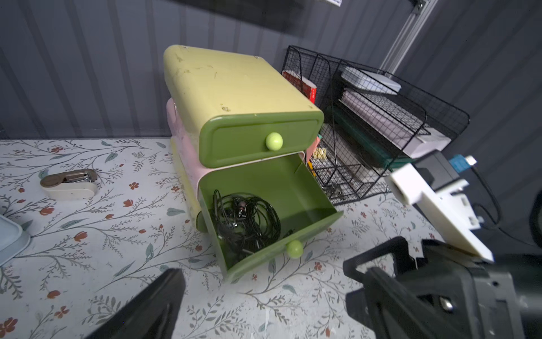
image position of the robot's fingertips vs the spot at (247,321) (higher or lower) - Higher
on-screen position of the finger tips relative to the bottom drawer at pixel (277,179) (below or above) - Below
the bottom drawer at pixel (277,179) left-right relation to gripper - Right
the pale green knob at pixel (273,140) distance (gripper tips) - 0.19 meters
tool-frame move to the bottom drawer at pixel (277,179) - Right: 0.01 meters, down: 0.10 meters and forward: 0.26 meters
